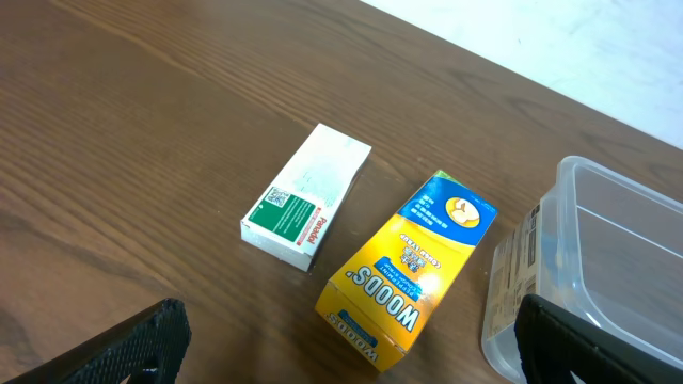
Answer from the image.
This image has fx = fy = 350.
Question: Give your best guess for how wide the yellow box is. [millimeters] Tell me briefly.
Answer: A grasp on the yellow box requires a jaw opening of about 54 millimetres.

